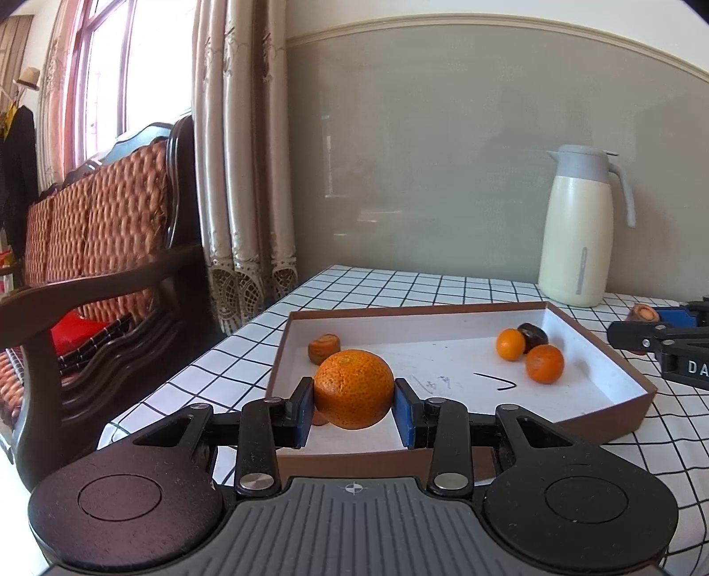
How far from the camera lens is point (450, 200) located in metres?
0.630

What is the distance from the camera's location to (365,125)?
2.071ft

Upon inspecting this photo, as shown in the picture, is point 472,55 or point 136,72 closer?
point 472,55

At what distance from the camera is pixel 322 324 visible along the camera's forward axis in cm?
38.2

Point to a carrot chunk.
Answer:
(325, 349)

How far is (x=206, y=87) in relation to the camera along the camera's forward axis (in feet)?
1.789

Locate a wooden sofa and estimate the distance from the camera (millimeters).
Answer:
(102, 248), 786 millimeters

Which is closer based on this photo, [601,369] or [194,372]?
[601,369]

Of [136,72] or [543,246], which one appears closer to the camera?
[543,246]

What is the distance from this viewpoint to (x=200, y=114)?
58.4 centimetres

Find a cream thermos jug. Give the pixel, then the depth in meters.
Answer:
[578,226], 0.441 meters

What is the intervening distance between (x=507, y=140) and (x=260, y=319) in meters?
0.566

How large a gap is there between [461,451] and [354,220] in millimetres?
681

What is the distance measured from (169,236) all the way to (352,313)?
56.7 cm

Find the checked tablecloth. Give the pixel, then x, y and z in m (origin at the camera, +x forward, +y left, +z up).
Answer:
(377,288), at (0.591, -0.040, 0.032)

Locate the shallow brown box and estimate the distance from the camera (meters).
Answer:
(621, 368), 0.249 meters

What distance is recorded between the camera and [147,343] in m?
0.649

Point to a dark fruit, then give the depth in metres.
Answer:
(534, 336), 0.343 metres

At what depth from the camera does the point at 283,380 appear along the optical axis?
0.294 m

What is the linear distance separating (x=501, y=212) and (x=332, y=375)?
59.5 cm

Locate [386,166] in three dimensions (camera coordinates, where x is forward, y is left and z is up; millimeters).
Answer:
(651, -66, 293)

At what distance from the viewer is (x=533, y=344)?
0.345m

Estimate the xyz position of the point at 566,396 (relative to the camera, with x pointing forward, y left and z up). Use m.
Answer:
(0.278, -0.214, -0.091)
